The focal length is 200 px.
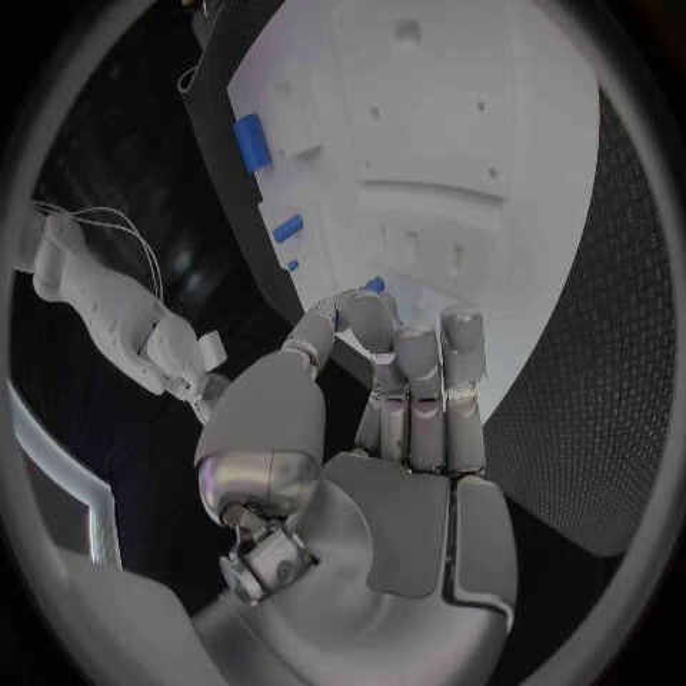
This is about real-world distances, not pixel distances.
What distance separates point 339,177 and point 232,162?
12.47 inches

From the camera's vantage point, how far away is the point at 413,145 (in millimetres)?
94

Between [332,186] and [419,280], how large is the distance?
11.4 cm

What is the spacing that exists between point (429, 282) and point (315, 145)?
144 millimetres

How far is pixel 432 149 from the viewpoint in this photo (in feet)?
0.291

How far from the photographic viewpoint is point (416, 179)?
0.354 feet

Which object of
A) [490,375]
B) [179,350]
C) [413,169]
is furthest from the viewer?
[179,350]

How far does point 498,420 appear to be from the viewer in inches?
7.16

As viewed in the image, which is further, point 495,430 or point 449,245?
point 495,430

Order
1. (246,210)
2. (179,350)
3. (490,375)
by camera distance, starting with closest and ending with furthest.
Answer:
(490,375) < (179,350) < (246,210)

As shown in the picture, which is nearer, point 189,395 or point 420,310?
point 420,310

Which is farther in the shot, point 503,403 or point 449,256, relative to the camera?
point 503,403

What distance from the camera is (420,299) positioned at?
17.3 centimetres

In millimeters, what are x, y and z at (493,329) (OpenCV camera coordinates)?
(123, -9, 133)

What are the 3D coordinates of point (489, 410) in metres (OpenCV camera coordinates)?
(0.167, 0.063, 0.184)

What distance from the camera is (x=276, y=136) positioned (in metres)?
0.172

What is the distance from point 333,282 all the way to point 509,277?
21.2 centimetres

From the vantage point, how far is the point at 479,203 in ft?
0.307

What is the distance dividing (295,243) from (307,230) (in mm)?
47

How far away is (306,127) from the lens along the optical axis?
13.5cm

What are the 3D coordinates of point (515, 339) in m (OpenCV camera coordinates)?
(0.137, -0.002, 0.121)

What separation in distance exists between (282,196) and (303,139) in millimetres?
110

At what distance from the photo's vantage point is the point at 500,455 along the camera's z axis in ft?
0.670
